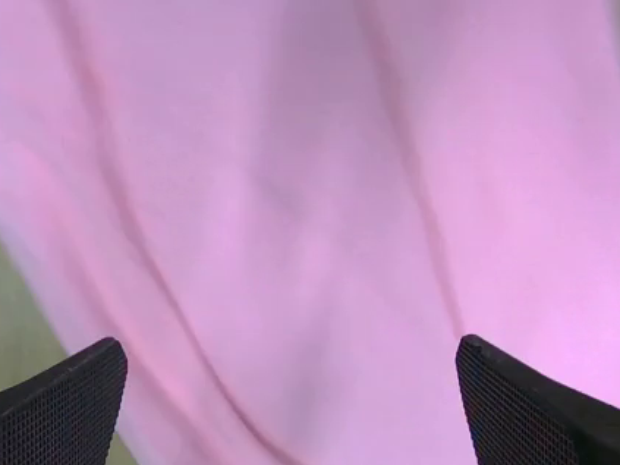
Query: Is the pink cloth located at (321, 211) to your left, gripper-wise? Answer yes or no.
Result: no
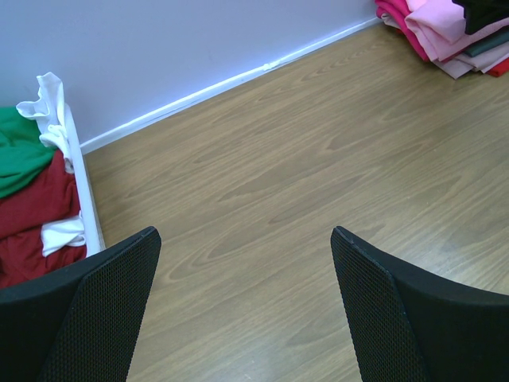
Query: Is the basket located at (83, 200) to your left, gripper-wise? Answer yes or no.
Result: yes
